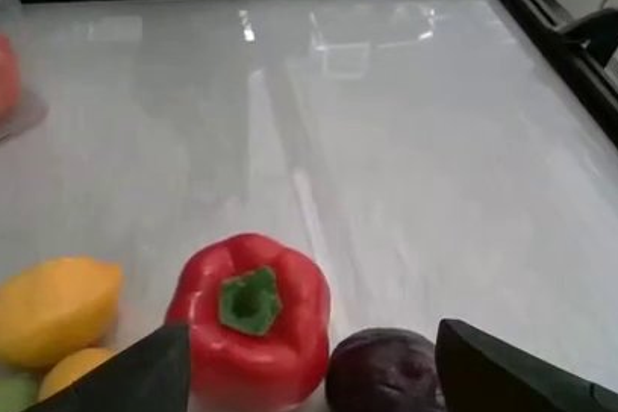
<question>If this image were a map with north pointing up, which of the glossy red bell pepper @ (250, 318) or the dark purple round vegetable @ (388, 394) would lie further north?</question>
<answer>the glossy red bell pepper</answer>
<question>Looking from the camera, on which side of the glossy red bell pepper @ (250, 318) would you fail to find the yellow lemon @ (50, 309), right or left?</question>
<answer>right</answer>
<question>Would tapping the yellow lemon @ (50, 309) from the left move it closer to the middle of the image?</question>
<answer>yes</answer>
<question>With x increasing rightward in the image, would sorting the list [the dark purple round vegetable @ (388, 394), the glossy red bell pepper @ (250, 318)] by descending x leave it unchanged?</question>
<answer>yes</answer>
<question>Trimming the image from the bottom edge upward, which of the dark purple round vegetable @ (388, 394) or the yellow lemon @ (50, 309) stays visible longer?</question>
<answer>the yellow lemon</answer>
